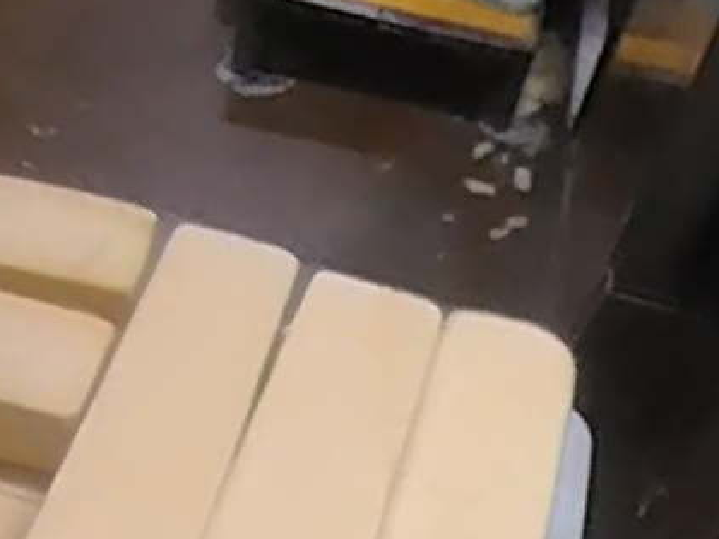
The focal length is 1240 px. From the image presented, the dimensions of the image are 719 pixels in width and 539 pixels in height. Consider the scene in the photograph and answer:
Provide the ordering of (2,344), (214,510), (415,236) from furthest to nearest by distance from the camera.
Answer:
1. (415,236)
2. (2,344)
3. (214,510)

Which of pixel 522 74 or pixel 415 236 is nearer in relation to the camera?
pixel 415 236

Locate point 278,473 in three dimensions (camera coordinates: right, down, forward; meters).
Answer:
(-0.040, 0.101, 0.615)

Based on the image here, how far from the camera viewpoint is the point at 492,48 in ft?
7.635

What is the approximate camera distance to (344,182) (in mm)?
2198

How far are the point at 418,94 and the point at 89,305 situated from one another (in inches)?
67.11

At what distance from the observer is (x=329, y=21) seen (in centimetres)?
226.2

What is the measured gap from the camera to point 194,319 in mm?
679

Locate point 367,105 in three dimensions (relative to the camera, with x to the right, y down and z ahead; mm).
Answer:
(11, -301, 2337)

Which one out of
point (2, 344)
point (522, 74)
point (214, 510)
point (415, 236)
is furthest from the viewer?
point (522, 74)

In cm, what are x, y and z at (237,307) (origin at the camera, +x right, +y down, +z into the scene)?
(-6.8, 2.1, 69.2)

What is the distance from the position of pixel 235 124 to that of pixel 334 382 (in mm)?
1703

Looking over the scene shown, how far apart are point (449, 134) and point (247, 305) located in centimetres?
159.2

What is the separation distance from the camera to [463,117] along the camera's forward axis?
2.288 metres

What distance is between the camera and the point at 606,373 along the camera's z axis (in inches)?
36.74

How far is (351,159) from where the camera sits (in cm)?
224.2

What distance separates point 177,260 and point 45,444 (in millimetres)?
133

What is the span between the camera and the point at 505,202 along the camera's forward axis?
7.072ft

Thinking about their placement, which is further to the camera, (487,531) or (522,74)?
(522,74)

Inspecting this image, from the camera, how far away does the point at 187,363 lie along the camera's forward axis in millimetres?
654

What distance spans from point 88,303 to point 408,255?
55.60 inches

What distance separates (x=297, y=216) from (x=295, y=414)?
5.032 feet

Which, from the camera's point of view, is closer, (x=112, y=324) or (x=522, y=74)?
(x=112, y=324)
